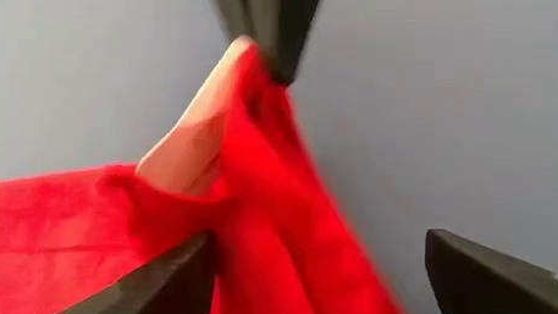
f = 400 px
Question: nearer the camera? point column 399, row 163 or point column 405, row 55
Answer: The closer one is point column 399, row 163.

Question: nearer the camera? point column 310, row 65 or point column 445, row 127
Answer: The closer one is point column 445, row 127.

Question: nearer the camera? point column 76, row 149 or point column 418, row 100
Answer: The closer one is point column 418, row 100.

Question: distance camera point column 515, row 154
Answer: That's 15.1 centimetres.

